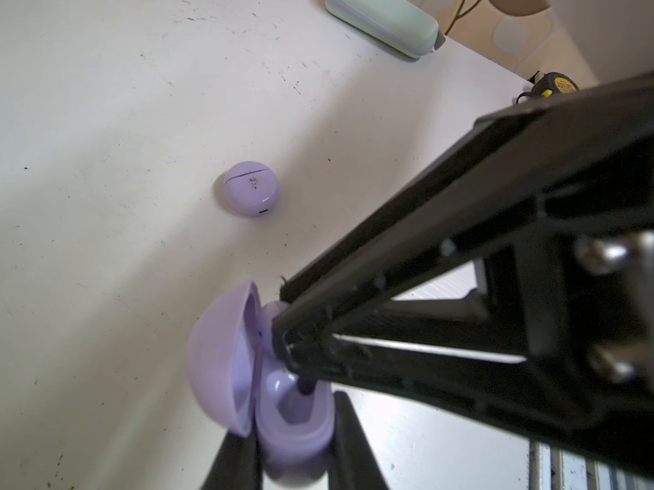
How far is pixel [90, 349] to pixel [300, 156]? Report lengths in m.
Estimated: 0.236 m.
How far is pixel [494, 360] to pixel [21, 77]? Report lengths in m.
Estimated: 0.407 m.
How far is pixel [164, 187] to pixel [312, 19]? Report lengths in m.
Estimated: 0.362 m.
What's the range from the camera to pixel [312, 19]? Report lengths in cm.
Depth: 44.7 cm.
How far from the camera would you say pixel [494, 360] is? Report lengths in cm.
Estimated at 7.8 cm.
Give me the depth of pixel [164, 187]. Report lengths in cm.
Close to 24.4 cm.
